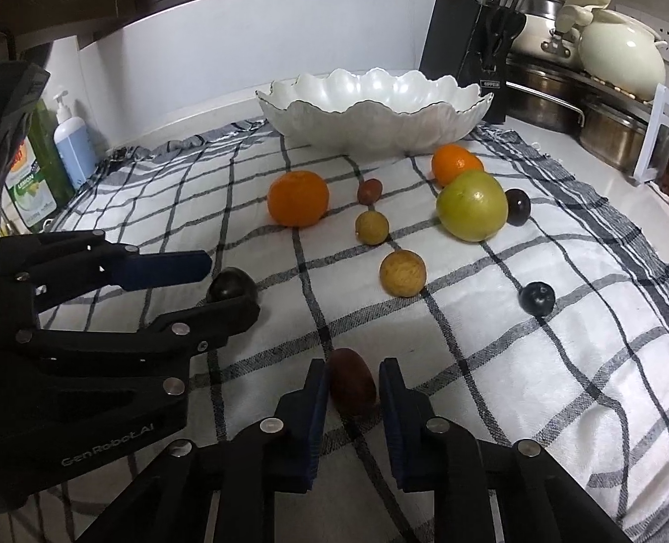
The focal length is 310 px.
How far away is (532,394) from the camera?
112 mm

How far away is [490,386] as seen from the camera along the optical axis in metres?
0.120

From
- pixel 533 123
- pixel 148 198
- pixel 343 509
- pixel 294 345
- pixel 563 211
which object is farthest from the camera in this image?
pixel 533 123

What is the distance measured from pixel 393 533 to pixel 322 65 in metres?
0.584

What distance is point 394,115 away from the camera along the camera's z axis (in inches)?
9.07

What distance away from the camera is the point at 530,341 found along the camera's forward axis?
133 millimetres

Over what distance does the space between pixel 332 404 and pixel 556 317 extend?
134 millimetres

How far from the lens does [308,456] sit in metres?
0.065

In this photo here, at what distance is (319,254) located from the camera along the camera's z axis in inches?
7.74

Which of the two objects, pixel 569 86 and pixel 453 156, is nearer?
pixel 453 156

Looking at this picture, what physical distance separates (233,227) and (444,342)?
175mm

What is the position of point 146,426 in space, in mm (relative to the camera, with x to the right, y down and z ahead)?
(-52, 41, 63)

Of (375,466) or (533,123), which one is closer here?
(375,466)

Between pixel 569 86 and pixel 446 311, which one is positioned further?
pixel 569 86

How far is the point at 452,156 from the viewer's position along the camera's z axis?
8.83 inches

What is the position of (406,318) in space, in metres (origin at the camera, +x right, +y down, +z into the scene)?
(0.037, 0.024, 0.154)

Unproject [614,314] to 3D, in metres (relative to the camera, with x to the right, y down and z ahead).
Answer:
(0.179, 0.026, 0.133)

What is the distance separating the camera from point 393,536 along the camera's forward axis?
0.258 ft

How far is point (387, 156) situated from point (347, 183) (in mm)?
64

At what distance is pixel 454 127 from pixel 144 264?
27.9 cm

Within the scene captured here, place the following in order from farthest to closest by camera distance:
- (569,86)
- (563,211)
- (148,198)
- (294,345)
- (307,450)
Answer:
(569,86) > (148,198) > (563,211) > (294,345) > (307,450)

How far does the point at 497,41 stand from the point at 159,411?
51.6cm

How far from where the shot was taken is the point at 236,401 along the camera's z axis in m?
0.128
